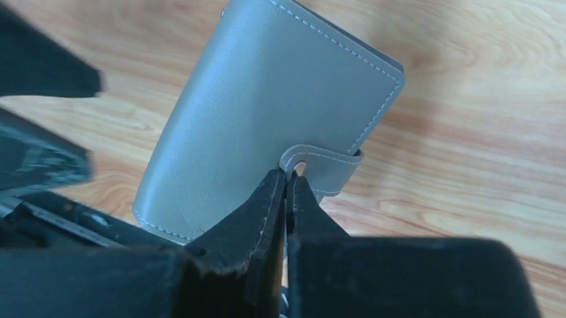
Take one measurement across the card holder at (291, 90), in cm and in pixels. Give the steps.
Physical span ≈ 7.3 cm
Edges: (181, 92), (343, 184)
Span in the image = √((343 − 181)² + (184 − 92)²) = 186 px
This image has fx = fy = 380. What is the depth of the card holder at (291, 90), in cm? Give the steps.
Distance = focal length × physical span ÷ span in the image = 380 × 7.3 ÷ 186 = 14.9 cm
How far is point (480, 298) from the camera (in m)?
0.031
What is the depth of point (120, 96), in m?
0.294
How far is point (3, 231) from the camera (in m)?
0.355
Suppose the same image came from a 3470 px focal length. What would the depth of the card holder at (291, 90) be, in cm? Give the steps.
Distance = focal length × physical span ÷ span in the image = 3470 × 7.3 ÷ 186 = 136.2 cm
